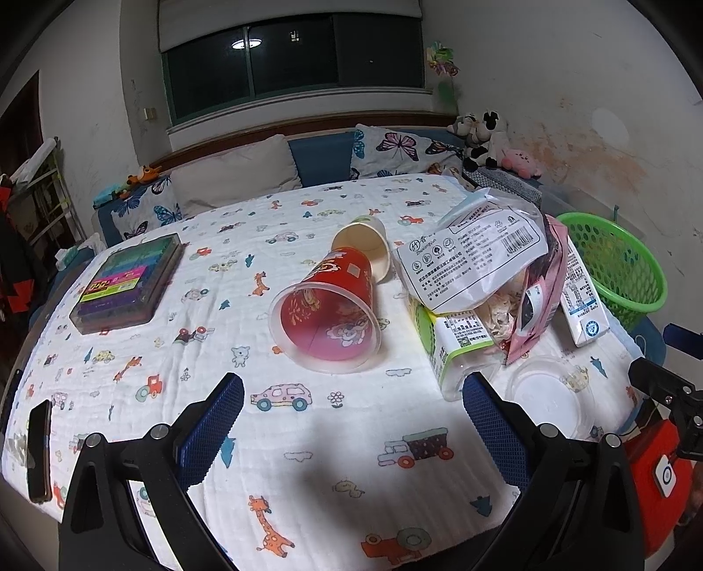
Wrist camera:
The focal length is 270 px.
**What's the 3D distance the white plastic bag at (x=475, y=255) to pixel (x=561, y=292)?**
around 10.4 cm

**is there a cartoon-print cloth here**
yes

